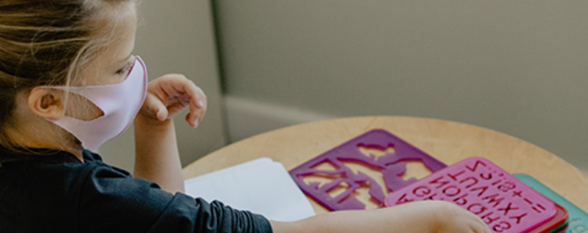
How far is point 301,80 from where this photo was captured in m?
1.87

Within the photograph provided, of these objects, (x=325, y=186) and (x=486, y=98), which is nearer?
(x=325, y=186)

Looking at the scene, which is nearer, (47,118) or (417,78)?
(47,118)

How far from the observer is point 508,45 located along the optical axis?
1.56 metres

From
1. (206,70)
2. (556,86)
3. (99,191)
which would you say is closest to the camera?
(99,191)

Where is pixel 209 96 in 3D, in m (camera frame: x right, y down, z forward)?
(-0.22, -0.05, 1.92)

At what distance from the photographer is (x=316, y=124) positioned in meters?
1.17

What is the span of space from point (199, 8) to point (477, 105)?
2.30ft

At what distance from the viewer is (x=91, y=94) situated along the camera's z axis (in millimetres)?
759

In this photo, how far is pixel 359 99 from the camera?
182cm

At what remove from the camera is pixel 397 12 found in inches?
64.3

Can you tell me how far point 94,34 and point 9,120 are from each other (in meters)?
0.13

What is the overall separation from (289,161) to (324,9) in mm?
711

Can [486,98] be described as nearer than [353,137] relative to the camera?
No

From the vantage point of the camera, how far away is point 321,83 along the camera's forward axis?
72.6 inches

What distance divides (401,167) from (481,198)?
149mm

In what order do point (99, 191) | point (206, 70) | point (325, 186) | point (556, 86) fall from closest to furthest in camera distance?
point (99, 191)
point (325, 186)
point (556, 86)
point (206, 70)

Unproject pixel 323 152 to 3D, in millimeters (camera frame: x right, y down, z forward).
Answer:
(45, 55, 1093)

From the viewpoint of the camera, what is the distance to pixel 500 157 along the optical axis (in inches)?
41.9

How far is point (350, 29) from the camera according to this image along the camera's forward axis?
1.71 m

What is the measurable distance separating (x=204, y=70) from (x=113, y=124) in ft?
3.43

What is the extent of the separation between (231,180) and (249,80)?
930mm

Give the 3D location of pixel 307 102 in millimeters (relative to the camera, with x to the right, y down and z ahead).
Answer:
(36, -37, 1900)
